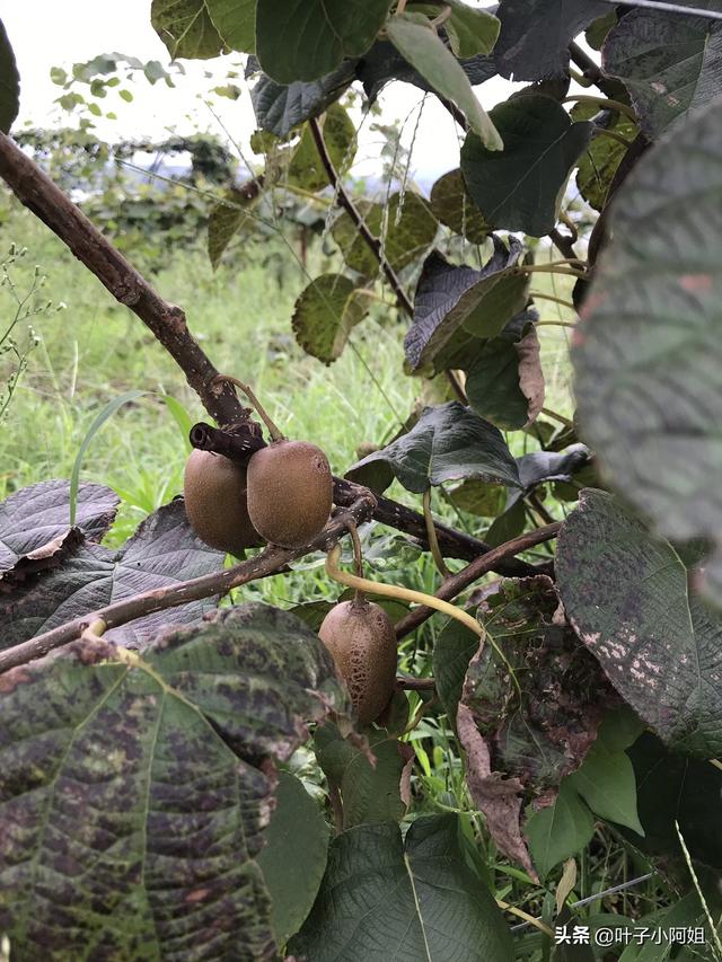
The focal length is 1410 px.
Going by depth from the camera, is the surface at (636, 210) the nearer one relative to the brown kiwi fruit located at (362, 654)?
yep
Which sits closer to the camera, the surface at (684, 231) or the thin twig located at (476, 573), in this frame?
the surface at (684, 231)
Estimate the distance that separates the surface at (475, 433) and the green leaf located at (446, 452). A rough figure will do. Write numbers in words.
three centimetres
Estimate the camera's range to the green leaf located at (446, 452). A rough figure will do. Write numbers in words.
eighty-one centimetres
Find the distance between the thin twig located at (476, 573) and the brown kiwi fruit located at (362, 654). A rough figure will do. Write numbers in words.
eleven centimetres
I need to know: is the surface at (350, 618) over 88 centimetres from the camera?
nope
